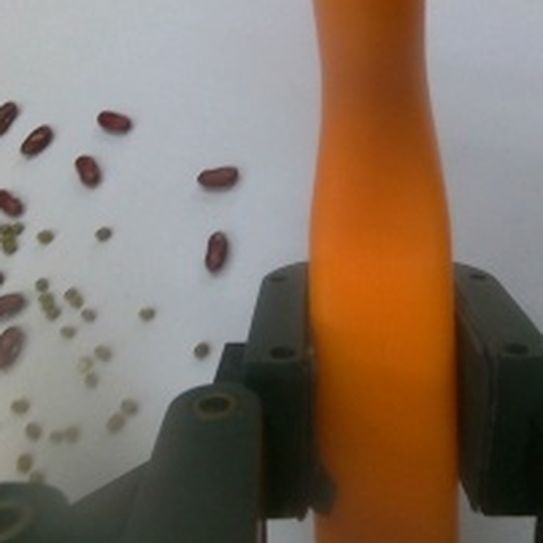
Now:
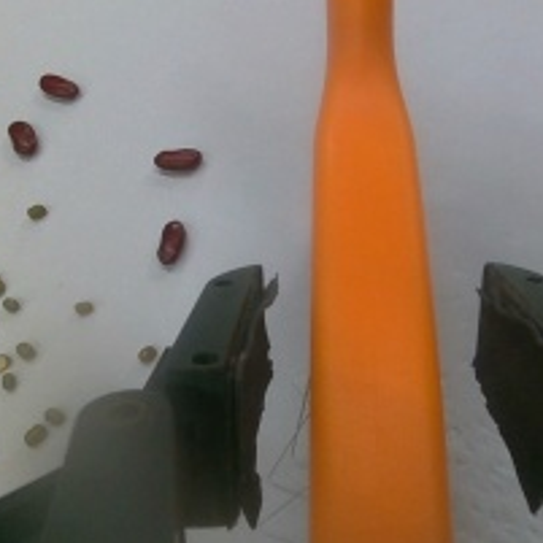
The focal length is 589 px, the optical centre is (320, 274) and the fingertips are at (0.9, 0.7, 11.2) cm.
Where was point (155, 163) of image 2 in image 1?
[199, 182]
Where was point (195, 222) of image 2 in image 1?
[236, 231]
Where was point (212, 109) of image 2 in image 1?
[247, 128]
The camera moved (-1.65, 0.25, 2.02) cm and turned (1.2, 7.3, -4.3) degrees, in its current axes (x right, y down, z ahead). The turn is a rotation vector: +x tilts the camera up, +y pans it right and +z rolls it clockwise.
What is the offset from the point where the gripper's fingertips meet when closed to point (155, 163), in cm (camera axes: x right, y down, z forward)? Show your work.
Match in image 1: (199, 182)
Lens distortion: small
Without the rotation = (199, 182) rotated by (-1.2, -7.3, 4.3) degrees = (126, 180)
Shift in x = 126 - 155 = -29 px
Pixels from centre = 126 - 320 = -194 px
Depth = (focal length * move right - pixels from centre * move ahead) / shift = (589 * (-1.65) - (-194) * 2.02) / (-29) = (-971.85 - (-391.88)) / (-29) = -579.97 / (-29) = 20.0 cm
Right of the camera = (x - centre x) * depth / focal length = (155 - 320) * 20.0 / 589 = -5.6 cm
Down from the camera = (y - centre y) * depth / focal length = (163 - 274) * 20.0 / 589 = -3.8 cm
From the fingertips = (right, down, depth) - fingertips = (-5.6, -3.8, 20.0) - (0.9, 0.7, 11.2) = (-6.5, -4.5, 8.8) cm
Would the fingertips close on that exact spot? no
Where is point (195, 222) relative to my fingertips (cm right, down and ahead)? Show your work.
Match in image 1: (236, 231)
Lens distortion: small
Without the rotation = (236, 231) rotated by (-1.2, -7.3, 4.3) degrees = (161, 233)
Shift in x = 161 - 195 = -34 px
Pixels from centre = 161 - 320 = -159 px
Depth = (focal length * move right - pixels from centre * move ahead) / shift = (589 * (-1.65) - (-159) * 2.02) / (-34) = (-971.85 - (-321.18)) / (-34) = -650.67 / (-34) = 19.1 cm
Right of the camera = (x - centre x) * depth / focal length = (195 - 320) * 19.1 / 589 = -4.1 cm
Down from the camera = (y - centre y) * depth / focal length = (222 - 274) * 19.1 / 589 = -1.7 cm
From the fingertips = (right, down, depth) - fingertips = (-4.1, -1.7, 19.1) - (0.9, 0.7, 11.2) = (-5.0, -2.4, 7.9) cm
Would the fingertips close on that exact spot? no
